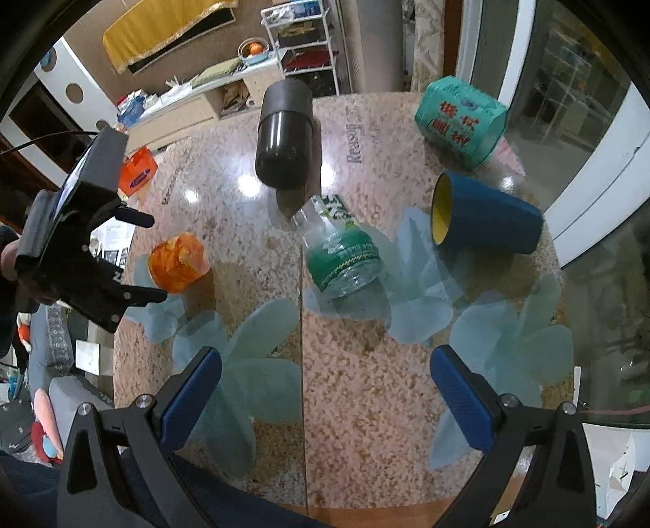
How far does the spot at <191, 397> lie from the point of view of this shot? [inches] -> 3.0 inches
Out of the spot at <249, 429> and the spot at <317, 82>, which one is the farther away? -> the spot at <317, 82>
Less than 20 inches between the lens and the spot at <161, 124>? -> no
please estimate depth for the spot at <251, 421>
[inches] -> 8.7 inches
